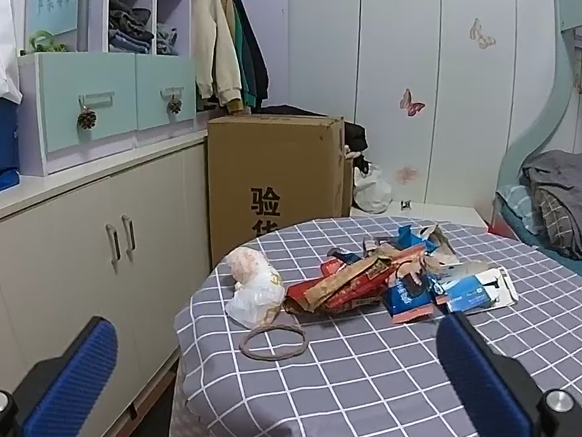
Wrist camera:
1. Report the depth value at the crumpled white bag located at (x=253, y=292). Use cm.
43 centimeters
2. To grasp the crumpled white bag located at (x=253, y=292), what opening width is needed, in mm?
59 millimeters
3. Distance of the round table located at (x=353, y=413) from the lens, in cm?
29 centimeters
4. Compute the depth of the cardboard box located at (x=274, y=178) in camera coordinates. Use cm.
134 centimeters
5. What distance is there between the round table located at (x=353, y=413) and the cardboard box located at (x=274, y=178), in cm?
108 centimeters
